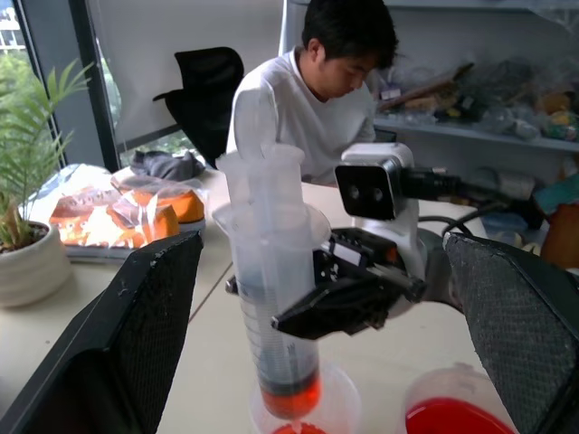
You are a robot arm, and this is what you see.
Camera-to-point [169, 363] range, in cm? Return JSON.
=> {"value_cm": 8}
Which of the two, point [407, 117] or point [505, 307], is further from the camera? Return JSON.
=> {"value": "point [407, 117]"}
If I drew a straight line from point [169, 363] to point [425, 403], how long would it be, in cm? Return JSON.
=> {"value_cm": 23}
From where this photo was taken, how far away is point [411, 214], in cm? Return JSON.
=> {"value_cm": 24}
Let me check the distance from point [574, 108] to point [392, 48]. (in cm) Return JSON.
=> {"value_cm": 103}
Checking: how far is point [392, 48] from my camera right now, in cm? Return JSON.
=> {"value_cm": 83}
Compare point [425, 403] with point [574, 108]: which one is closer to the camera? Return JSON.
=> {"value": "point [425, 403]"}
